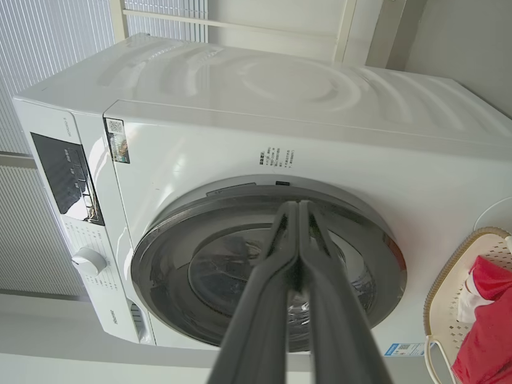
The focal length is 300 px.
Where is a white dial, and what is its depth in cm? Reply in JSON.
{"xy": [88, 260], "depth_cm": 47.9}
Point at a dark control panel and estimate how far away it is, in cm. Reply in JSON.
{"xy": [64, 177], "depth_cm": 42.2}
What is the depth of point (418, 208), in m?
0.451
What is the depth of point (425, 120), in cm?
47.4
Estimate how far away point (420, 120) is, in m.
0.475
